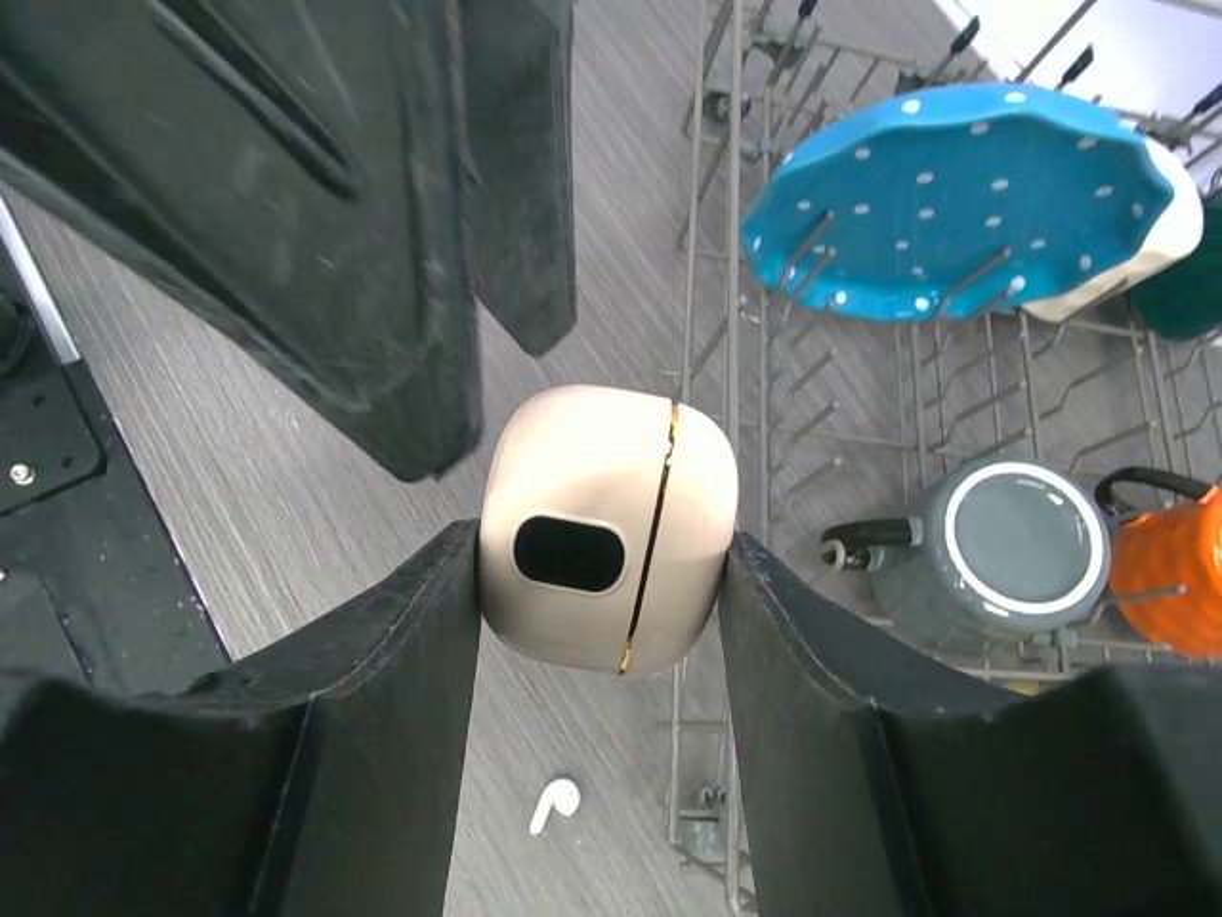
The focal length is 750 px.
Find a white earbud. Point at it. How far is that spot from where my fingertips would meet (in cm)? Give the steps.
Where the fingertips would meet: at (599, 548), depth ≈ 14.9 cm
White earbud: at (562, 793), depth ≈ 38.8 cm
Ahead = object depth − fingertip depth = 38.8 − 14.9 = 23.9 cm
Right of the fingertips ≈ -2.4 cm
Down from the fingertips ≈ 15.7 cm
Distance = √(ahead² + right² + down²) = √(23.9² + (-2.4)² + 15.7²) = 28.7 cm
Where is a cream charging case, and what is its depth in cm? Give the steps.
Pixel: (613, 486)
Edges: (581, 667), (631, 393)
Size in pixels = √((631 − 581)² + (667 − 393)²) = 279 px
Actual size ≈ 5.0 cm
Distance = focal length × actual size / size in pixels = 750 × 5.0 / 279 = 13.4 cm
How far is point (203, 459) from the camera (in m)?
0.412
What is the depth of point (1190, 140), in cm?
53.6
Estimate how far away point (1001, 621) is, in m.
0.330
